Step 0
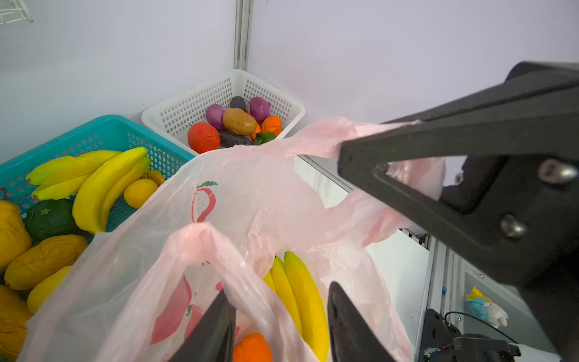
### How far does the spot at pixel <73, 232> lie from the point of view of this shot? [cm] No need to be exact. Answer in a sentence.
The depth of the spot at pixel <73, 232> is 33 cm.

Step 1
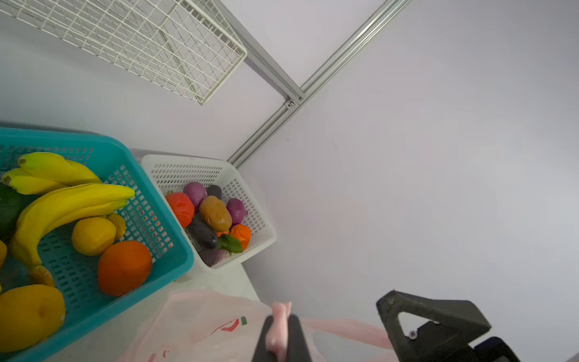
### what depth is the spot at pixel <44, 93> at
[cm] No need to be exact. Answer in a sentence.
Along the camera's viewing axis, the spot at pixel <44, 93> is 38 cm out.

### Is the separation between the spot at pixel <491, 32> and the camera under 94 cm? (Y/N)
Y

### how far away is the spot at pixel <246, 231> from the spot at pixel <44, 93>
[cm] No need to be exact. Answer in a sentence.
Measured point to point, the spot at pixel <44, 93> and the spot at pixel <246, 231> are 48 cm apart.

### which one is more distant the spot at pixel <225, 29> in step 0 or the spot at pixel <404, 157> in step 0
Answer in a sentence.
Between the spot at pixel <225, 29> in step 0 and the spot at pixel <404, 157> in step 0, the greater distance from the camera belongs to the spot at pixel <225, 29> in step 0.

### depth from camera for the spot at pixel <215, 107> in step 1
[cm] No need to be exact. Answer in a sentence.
The range from the camera to the spot at pixel <215, 107> in step 1 is 61 cm.

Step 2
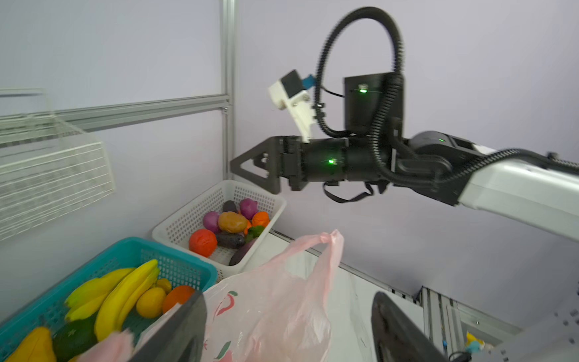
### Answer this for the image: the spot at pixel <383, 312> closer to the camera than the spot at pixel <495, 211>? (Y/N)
Y

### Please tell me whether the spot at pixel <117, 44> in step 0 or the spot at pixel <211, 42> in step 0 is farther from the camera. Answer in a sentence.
Between the spot at pixel <211, 42> in step 0 and the spot at pixel <117, 44> in step 0, the one that lies farther from the camera is the spot at pixel <211, 42> in step 0.

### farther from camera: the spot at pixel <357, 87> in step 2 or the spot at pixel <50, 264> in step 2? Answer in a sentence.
Of the pair the spot at pixel <357, 87> in step 2 and the spot at pixel <50, 264> in step 2, the one farther out is the spot at pixel <50, 264> in step 2.

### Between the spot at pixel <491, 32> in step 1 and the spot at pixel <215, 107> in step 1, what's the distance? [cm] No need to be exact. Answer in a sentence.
The distance separating the spot at pixel <491, 32> in step 1 and the spot at pixel <215, 107> in step 1 is roughly 64 cm.

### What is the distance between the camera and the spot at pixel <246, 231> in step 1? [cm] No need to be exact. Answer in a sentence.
The camera depth at the spot at pixel <246, 231> in step 1 is 72 cm.

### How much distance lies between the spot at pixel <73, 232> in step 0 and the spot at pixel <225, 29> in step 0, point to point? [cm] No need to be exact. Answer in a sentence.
Taking depth into account, the spot at pixel <73, 232> in step 0 and the spot at pixel <225, 29> in step 0 are 54 cm apart.

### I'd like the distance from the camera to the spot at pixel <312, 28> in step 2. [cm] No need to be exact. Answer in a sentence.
The spot at pixel <312, 28> in step 2 sits 56 cm from the camera.

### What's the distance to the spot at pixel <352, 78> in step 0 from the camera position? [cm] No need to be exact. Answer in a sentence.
The distance from the camera to the spot at pixel <352, 78> in step 0 is 49 cm.

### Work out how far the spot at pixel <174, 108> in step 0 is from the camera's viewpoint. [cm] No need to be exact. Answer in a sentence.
From where the picture was taken, the spot at pixel <174, 108> in step 0 is about 49 cm away.

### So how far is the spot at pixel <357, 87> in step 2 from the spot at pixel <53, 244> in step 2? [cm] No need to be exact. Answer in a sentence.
The straight-line distance between the spot at pixel <357, 87> in step 2 and the spot at pixel <53, 244> in step 2 is 62 cm.

